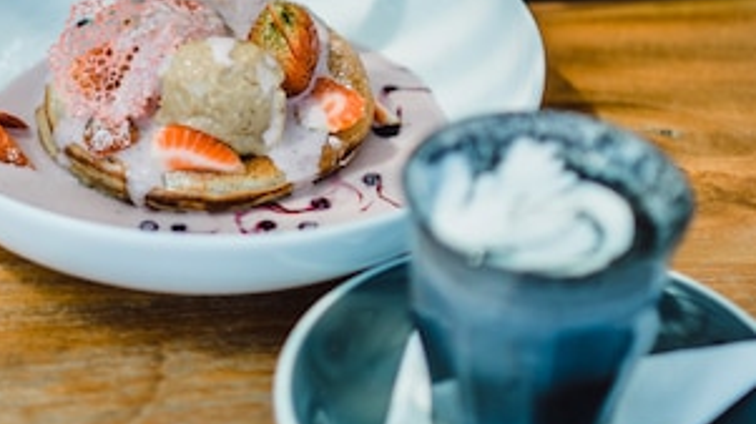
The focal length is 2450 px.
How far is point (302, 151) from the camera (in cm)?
81.6
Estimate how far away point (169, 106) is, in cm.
82.3
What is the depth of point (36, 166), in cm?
82.3
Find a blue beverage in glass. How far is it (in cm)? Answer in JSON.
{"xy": [538, 279], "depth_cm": 63.3}
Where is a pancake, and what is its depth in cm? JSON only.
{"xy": [199, 96], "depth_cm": 81.5}
